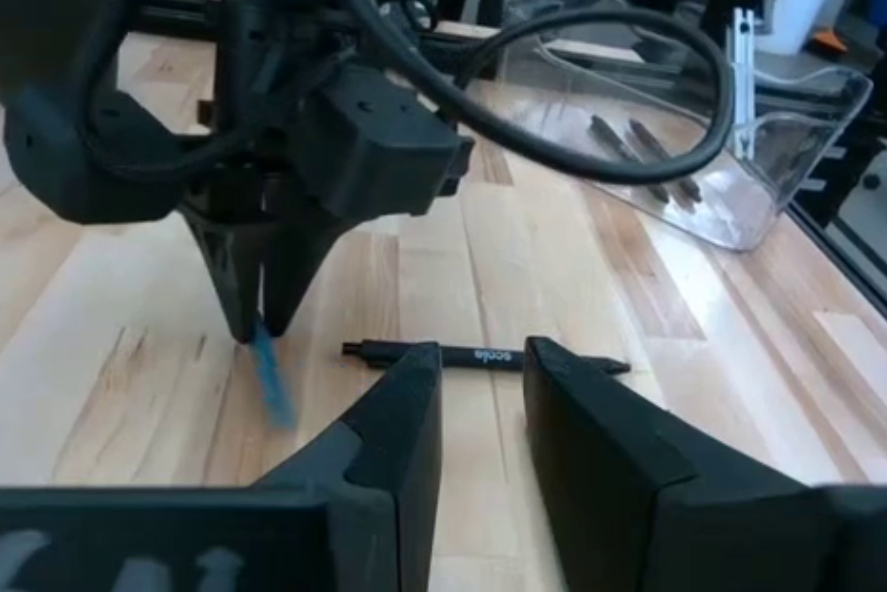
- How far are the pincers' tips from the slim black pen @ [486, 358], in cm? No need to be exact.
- Roughly 20 cm
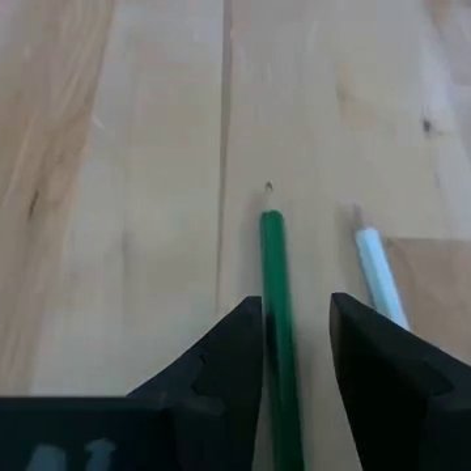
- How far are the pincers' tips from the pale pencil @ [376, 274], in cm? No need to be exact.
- Roughly 3 cm
